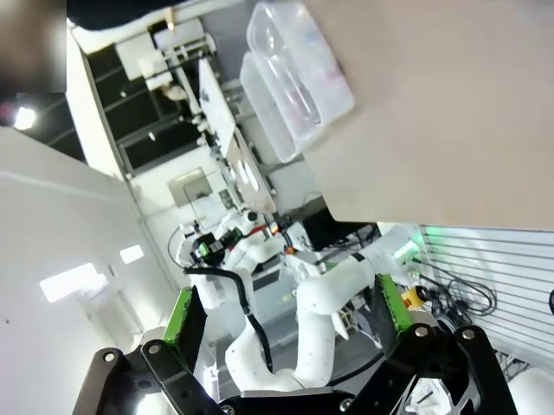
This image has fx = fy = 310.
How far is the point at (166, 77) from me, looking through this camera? 208.4in
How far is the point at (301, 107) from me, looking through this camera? 33.8in
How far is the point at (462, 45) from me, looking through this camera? 13.1in
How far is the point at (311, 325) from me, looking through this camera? 34.2in
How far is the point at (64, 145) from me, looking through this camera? 188.1in
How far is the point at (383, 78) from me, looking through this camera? 20.7in
